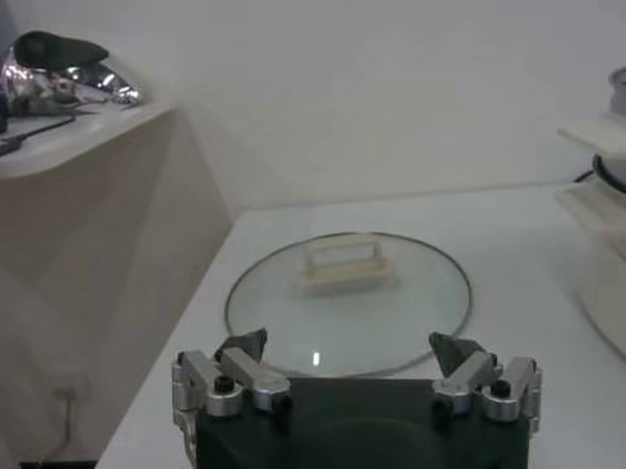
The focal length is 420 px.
From the look of it, the point at (x=476, y=107) is 0.645 m from the camera.
The z-distance from the camera to the lid at (x=349, y=301) is 0.474 m.
In camera coordinates, the side desk at (x=41, y=139) has a depth of 0.454 m.
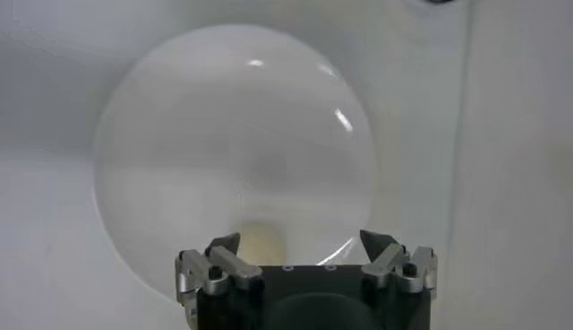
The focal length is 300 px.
From the look of it, the point at (x=5, y=104) is 0.276 m from the camera.
The z-distance from the camera to the point at (x=405, y=220) is 0.427 m.
In camera coordinates, the plate at (x=179, y=134) has a depth of 0.318 m.
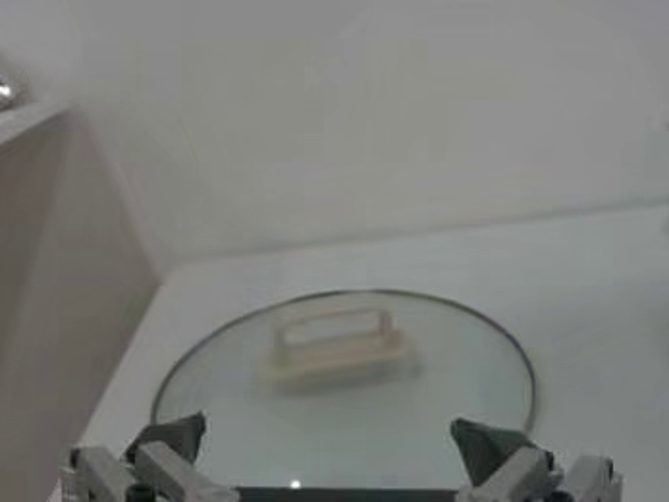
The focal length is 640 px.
From the look of it, the point at (x=162, y=288) is 0.662 m from the camera.
The z-distance from the camera to the point at (x=438, y=418) is 0.432 m.
In camera coordinates, the point at (x=550, y=280) has a depth of 0.582 m.
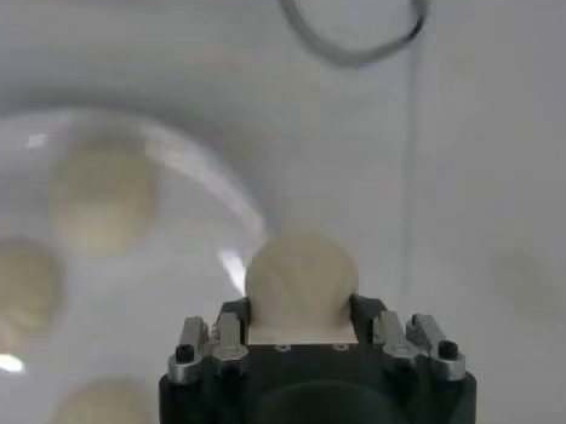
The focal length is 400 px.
From the look of it, the point at (x=194, y=35) is 0.374 m from the camera.
The z-distance from the camera to the point at (x=404, y=175) is 0.462 m.
In camera coordinates, the point at (x=12, y=316) has a depth of 0.306 m.
